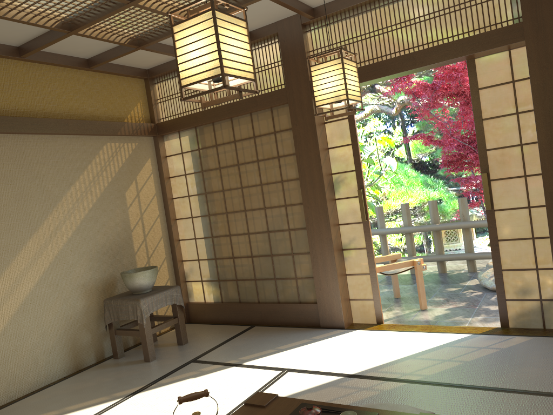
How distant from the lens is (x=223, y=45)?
1.81m

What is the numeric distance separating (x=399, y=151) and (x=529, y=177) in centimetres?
649

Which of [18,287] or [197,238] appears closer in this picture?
[18,287]

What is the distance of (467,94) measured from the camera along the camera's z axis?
6.25 meters

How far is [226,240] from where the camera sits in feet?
17.4

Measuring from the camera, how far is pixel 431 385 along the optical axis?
311 centimetres

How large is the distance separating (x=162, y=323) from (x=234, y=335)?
739 millimetres

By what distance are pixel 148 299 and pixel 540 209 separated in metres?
3.44

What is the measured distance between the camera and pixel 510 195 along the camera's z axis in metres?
3.87

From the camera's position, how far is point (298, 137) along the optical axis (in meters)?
4.59

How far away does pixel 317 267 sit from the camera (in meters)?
4.65

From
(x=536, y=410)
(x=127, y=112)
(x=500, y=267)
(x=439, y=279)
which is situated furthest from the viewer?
(x=439, y=279)

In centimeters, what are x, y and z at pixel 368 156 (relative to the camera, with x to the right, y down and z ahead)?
(199, -110, 1034)

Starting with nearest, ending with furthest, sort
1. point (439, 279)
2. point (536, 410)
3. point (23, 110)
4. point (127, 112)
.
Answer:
point (536, 410) < point (23, 110) < point (127, 112) < point (439, 279)

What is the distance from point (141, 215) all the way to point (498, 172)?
11.9 feet

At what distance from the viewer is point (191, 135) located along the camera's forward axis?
5.42 metres

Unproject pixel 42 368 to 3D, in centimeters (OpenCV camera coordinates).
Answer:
(-206, 141, 421)

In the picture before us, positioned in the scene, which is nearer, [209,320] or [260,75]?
[260,75]

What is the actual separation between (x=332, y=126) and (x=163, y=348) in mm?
2748

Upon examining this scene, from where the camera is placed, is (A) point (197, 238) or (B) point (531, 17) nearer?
(B) point (531, 17)

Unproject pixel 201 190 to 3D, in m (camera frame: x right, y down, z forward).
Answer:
(-0.85, -0.19, 5.43)

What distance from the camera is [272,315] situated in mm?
5041

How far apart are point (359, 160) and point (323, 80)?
177cm
